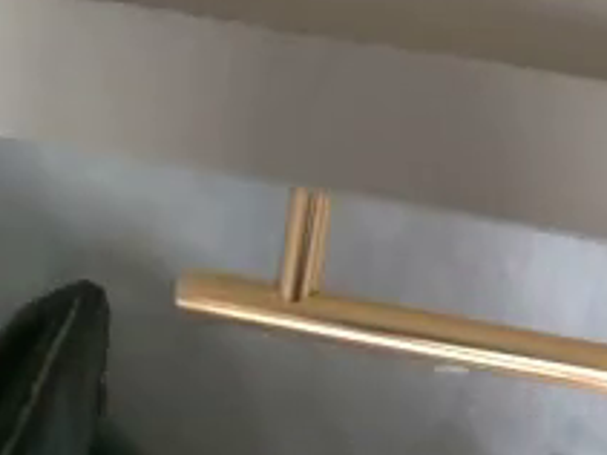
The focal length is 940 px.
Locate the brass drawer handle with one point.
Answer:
(501, 347)

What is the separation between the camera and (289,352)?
0.697 m

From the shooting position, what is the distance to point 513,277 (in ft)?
2.197

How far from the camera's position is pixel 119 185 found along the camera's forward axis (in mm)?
715

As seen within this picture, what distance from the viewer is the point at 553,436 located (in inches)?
26.40

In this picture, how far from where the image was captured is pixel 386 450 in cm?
69.1

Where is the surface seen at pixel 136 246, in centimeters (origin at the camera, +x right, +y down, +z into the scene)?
(-12.1, 1.5, 70.8)

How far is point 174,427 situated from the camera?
713 mm

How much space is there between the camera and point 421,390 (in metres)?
0.684

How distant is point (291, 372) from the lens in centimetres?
69.7

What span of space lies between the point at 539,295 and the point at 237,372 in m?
0.231

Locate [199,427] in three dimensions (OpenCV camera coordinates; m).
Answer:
(-0.078, 0.153, 0.710)
